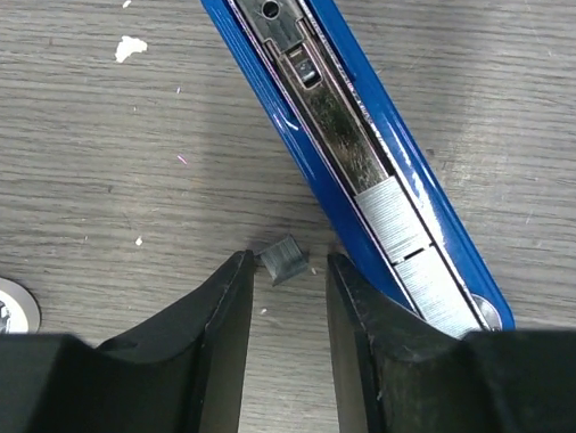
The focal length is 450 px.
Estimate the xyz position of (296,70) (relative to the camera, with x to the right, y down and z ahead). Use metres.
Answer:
(0.002, -0.036, 0.110)

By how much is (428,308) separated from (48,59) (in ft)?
0.45

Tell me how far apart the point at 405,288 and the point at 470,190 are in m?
0.04

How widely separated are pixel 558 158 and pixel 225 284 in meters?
0.11

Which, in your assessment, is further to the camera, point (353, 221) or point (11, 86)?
point (11, 86)

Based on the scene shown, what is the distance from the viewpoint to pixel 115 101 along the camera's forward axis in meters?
0.14

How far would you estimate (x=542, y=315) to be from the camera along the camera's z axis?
0.493 feet

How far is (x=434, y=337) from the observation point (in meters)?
0.08

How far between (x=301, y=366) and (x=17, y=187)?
117 mm

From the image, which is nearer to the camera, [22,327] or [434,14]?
[434,14]

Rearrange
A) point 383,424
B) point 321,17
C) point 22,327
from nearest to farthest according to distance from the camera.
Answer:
1. point 383,424
2. point 321,17
3. point 22,327

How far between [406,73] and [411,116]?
0.01m

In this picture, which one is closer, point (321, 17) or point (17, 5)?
point (321, 17)

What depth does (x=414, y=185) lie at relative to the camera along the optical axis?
12.0cm

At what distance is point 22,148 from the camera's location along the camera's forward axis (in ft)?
0.49

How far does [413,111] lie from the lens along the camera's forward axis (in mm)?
136

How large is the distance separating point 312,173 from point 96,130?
0.243 ft

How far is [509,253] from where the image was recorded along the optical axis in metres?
0.15

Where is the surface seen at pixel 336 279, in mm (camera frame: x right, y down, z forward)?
(13, 16, 117)

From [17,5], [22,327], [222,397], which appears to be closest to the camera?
[222,397]

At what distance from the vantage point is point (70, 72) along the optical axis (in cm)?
14.1

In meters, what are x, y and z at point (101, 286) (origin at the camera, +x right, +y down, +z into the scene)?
(-0.067, 0.025, 0.161)

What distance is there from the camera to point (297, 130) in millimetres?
120
